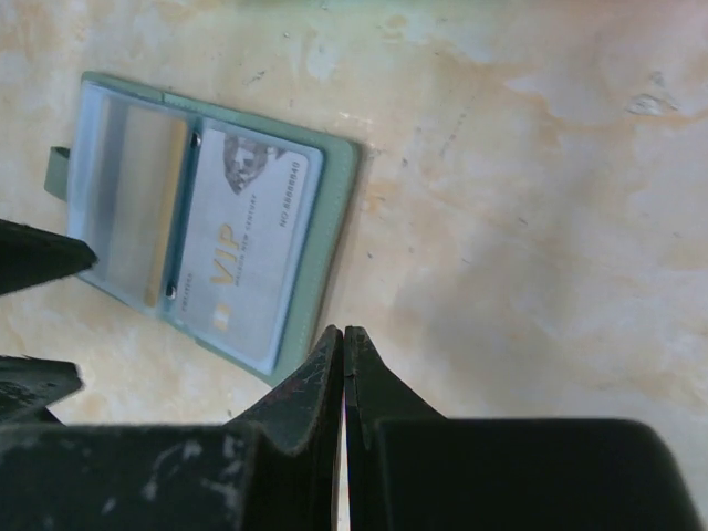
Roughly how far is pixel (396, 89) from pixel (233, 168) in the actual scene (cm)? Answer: 7.2 cm.
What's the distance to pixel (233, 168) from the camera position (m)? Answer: 0.192 m.
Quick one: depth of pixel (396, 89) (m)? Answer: 0.166 m.
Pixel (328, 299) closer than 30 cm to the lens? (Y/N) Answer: Y.
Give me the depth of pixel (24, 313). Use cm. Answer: 29.3 cm.
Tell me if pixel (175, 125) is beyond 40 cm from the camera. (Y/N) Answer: N.
